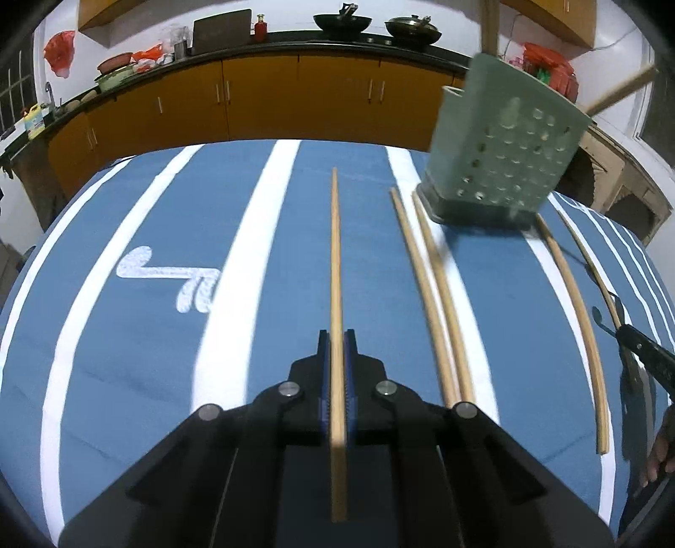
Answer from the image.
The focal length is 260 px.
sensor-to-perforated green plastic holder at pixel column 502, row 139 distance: 0.140 meters
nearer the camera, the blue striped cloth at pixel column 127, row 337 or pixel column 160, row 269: the blue striped cloth at pixel column 127, row 337
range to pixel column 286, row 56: 0.871 meters
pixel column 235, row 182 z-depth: 0.222 meters
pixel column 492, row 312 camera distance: 0.152 meters
